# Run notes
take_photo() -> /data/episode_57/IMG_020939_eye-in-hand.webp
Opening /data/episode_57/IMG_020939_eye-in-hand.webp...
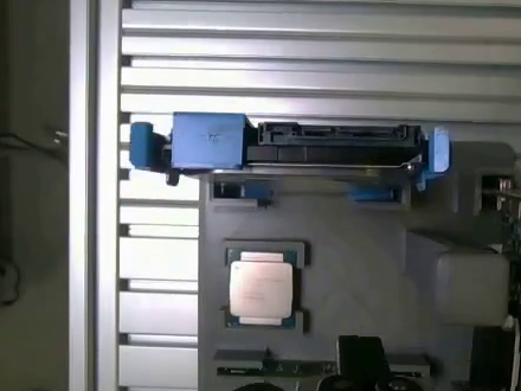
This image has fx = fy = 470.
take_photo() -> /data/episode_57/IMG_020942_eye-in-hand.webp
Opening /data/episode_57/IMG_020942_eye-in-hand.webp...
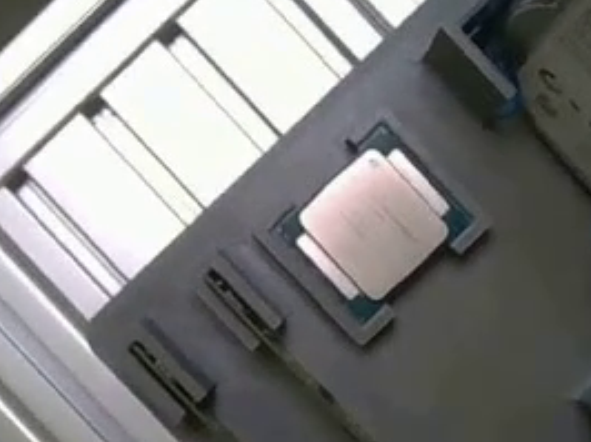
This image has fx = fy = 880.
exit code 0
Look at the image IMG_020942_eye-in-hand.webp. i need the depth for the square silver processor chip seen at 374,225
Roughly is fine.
Looks like 0.31 m.
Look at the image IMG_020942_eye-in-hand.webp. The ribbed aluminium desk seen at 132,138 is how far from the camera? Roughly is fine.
The ribbed aluminium desk seen at 132,138 sits about 0.33 m away.
